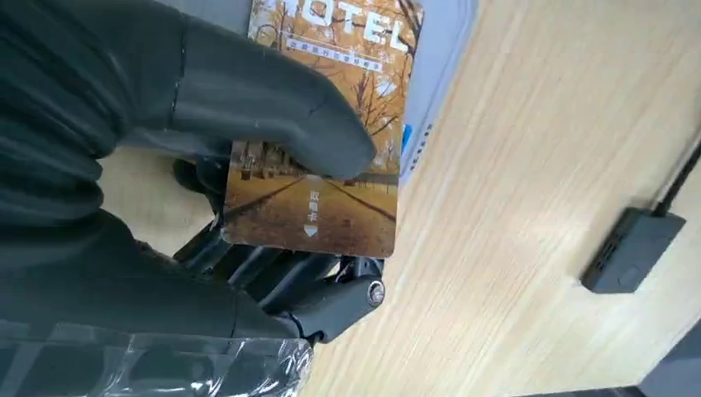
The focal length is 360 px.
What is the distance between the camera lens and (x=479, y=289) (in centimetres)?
23.1

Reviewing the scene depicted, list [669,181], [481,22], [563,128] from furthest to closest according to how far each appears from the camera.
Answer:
1. [669,181]
2. [563,128]
3. [481,22]

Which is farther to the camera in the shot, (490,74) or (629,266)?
(629,266)

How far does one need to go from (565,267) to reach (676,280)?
131mm

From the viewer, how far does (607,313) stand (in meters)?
0.289

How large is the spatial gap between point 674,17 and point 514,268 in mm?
156

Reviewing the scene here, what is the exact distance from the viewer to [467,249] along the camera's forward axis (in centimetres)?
21.1

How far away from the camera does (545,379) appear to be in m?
0.312

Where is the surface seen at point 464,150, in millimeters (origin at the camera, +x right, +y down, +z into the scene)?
(56, -25, 178)

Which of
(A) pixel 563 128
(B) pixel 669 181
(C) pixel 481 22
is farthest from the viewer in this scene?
(B) pixel 669 181

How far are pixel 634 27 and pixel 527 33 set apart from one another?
0.203 feet

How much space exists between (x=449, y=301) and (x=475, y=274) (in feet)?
0.080

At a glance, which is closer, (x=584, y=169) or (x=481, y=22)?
(x=481, y=22)

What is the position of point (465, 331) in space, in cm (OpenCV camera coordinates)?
(7.9, 9.0, 24.6)

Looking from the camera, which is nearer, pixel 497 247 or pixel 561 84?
pixel 561 84

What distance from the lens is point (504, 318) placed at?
0.829ft

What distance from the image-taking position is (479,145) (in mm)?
180

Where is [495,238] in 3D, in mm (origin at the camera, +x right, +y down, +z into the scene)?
(86, 22, 213)

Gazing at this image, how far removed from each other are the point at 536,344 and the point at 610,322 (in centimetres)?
7.3

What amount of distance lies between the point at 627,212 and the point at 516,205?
96mm

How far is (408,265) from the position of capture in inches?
7.93

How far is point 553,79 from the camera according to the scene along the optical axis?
174 millimetres

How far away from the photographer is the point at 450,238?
20.3 centimetres
